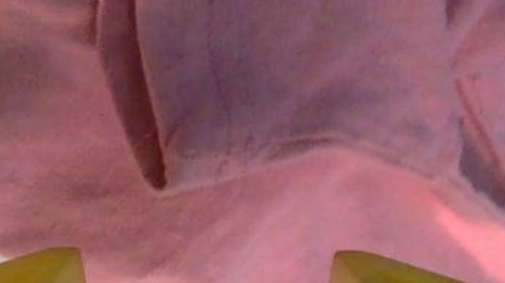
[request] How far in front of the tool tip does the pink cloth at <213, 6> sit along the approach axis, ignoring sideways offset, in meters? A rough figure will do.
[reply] 0.04 m.
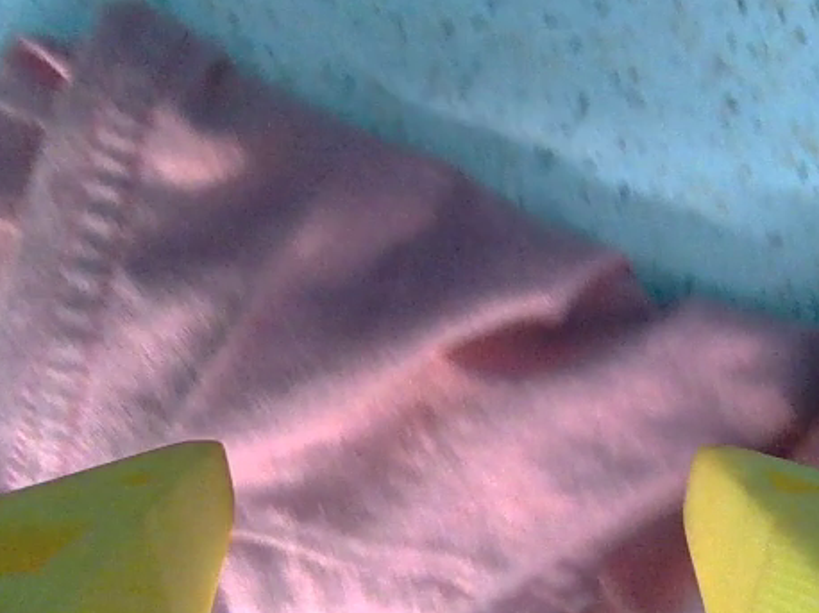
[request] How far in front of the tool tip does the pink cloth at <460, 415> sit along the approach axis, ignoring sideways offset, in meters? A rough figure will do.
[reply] 0.03 m.
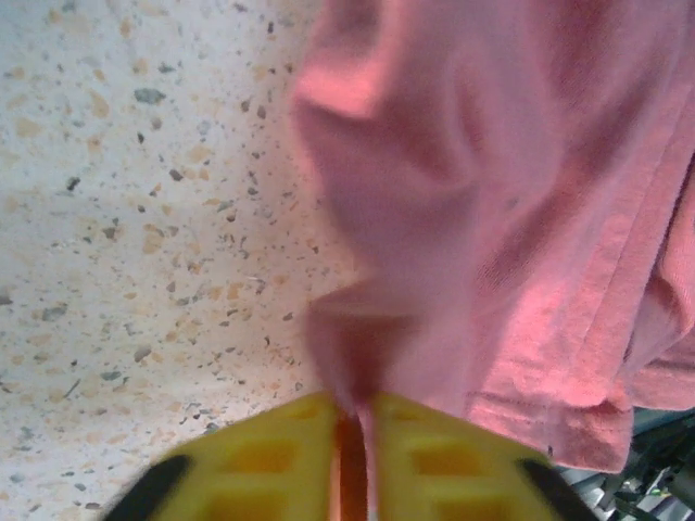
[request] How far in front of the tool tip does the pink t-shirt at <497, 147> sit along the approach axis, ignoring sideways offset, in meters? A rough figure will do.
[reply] 0.03 m.
